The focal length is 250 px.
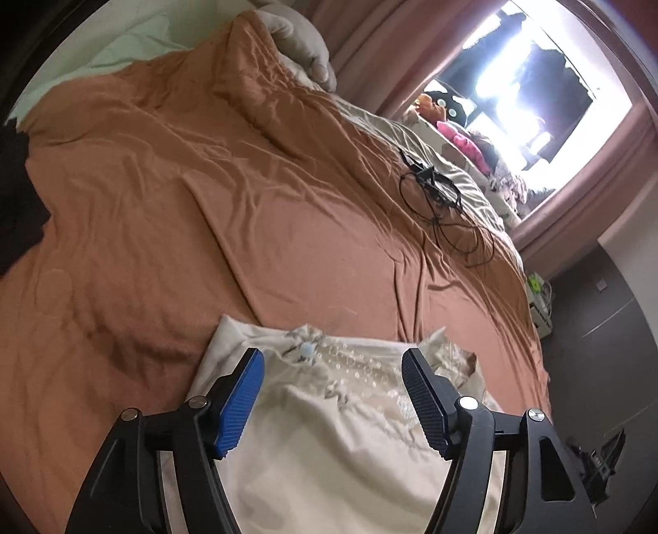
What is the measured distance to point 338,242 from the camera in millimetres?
419

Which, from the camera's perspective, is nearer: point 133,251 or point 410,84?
point 133,251

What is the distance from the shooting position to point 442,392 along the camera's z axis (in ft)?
0.254

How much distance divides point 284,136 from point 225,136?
0.437 ft

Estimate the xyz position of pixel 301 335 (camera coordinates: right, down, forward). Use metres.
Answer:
(-0.031, 0.052, 0.259)

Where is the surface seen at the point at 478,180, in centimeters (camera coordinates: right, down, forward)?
(94.6, -68.1, 131.9)

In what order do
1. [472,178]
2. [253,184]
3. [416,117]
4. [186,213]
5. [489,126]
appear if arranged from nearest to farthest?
[186,213] < [253,184] < [416,117] < [472,178] < [489,126]

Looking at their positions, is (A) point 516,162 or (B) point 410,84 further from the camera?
(A) point 516,162

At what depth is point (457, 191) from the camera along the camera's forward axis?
2.179 ft

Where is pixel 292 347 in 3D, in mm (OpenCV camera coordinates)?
(-38, 60, 242)

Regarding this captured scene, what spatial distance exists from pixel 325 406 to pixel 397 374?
126 millimetres

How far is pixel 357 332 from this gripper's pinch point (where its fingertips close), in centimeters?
19.8

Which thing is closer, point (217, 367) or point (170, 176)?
point (217, 367)

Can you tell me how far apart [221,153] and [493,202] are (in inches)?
65.10

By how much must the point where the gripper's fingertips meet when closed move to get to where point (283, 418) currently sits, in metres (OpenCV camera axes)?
(-0.043, 0.086, 0.076)

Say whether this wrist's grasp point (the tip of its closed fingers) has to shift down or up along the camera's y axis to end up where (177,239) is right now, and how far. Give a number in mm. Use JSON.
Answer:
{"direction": "up", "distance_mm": 90}

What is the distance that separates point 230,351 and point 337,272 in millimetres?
209

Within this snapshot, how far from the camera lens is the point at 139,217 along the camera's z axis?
23.8cm

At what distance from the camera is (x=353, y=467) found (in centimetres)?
20.7

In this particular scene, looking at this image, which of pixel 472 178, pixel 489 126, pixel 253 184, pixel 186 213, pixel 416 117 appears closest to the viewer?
pixel 186 213

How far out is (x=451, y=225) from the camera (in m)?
0.666

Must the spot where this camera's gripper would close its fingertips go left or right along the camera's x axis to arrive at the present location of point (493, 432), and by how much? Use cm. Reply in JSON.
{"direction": "right", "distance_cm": 4.8}

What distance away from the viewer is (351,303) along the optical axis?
0.350m

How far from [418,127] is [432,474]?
5.111ft

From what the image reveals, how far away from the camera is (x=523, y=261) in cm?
142.3

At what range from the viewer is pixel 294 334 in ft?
0.828

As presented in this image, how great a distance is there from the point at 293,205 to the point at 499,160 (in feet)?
5.405
